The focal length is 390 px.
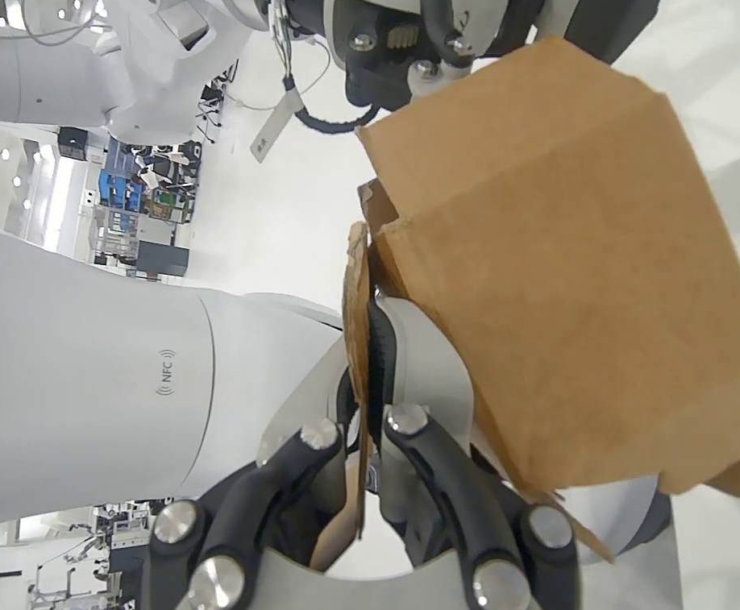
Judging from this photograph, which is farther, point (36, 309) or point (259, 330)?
point (259, 330)

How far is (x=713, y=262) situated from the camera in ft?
0.335

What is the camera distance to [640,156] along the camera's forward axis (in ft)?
0.343

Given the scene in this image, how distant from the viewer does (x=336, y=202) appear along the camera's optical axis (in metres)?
2.263

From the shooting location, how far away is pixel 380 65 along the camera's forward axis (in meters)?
0.151

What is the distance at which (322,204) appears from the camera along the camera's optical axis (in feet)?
7.785

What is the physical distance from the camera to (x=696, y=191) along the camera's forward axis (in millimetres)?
103

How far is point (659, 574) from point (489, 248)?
0.948 meters

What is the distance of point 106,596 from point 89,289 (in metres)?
6.225

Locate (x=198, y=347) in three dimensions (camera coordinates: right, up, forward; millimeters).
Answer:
(-151, -38, 341)

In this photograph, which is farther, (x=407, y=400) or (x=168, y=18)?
(x=168, y=18)

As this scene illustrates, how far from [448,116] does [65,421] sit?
12.76 inches

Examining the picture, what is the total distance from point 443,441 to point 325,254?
2212mm

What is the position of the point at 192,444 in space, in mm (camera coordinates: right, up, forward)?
(-152, -122, 324)

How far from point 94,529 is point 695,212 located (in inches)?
247.22

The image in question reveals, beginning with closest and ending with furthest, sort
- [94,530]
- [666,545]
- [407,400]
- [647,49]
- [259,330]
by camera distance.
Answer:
1. [407,400]
2. [647,49]
3. [259,330]
4. [666,545]
5. [94,530]

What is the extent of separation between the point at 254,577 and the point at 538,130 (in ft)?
0.412

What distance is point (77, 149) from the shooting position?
441.6cm

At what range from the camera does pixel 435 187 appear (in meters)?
0.109

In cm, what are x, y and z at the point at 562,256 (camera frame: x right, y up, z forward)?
(5.0, 1.2, 10.1)

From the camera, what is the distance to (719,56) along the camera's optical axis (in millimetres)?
228

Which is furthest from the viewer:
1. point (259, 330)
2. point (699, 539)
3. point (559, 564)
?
point (259, 330)

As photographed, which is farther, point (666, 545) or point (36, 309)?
point (666, 545)
